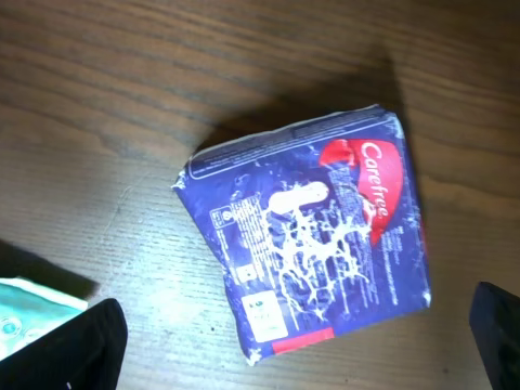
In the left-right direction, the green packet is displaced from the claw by 6.8 in to the left.
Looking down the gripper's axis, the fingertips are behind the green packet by 3.5 in.
